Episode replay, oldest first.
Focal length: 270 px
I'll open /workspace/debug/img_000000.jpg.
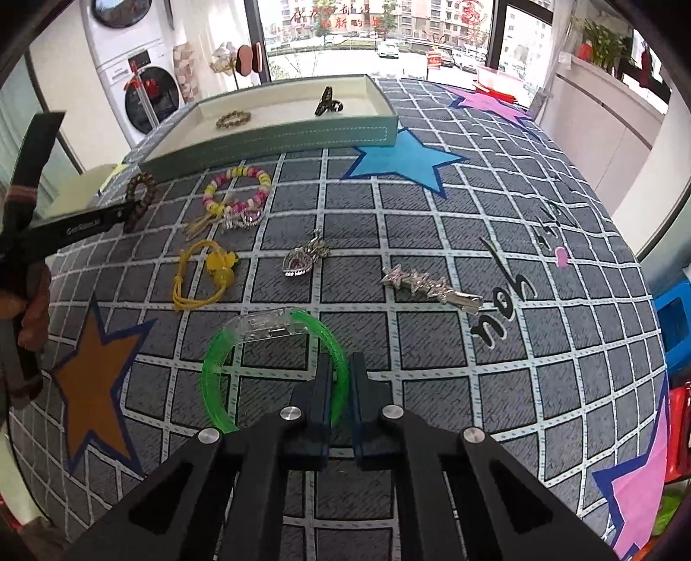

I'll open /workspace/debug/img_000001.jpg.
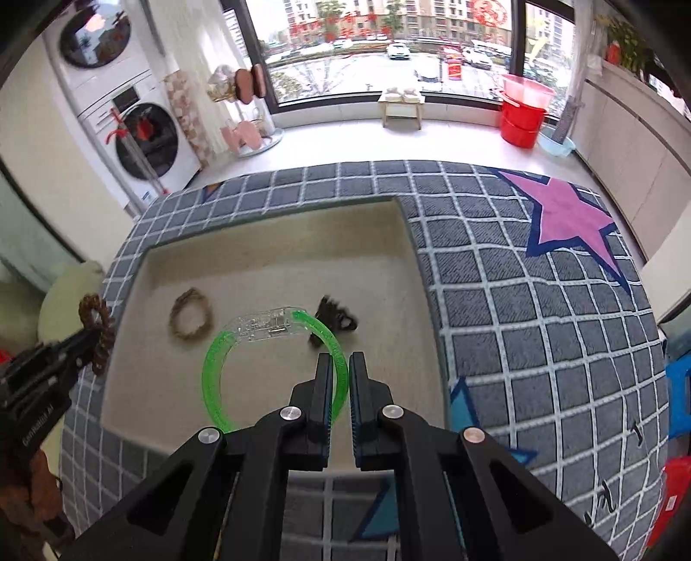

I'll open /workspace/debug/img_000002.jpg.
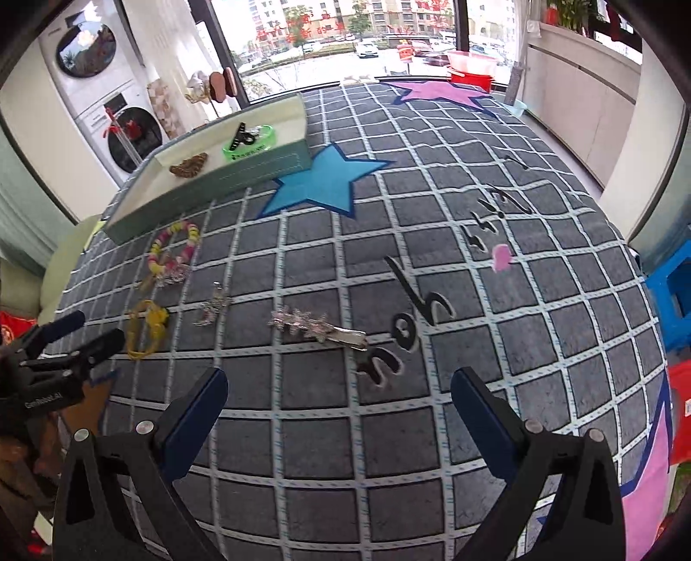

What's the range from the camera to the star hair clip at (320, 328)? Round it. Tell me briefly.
It's about 6 in away.
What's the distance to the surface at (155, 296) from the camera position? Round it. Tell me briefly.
8 in.
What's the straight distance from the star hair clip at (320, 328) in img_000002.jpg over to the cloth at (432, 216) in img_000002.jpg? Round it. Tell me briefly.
Roughly 5 in in a straight line.
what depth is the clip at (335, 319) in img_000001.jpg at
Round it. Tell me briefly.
It's 7 in away.
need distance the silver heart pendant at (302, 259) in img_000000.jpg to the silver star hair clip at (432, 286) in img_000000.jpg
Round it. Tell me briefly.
Straight line: 3 in.
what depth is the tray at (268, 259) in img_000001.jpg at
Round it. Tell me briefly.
Roughly 10 in from the viewpoint.
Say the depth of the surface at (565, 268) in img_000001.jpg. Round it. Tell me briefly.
Approximately 8 in.
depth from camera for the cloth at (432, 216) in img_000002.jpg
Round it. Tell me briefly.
Estimated at 7 in.
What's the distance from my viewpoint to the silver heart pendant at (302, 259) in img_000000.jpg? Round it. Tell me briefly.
Close to 6 in.
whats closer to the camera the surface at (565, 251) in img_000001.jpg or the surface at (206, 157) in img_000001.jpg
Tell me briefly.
Should be the surface at (565, 251) in img_000001.jpg.
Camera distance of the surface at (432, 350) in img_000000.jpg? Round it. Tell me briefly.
Its depth is about 5 in.
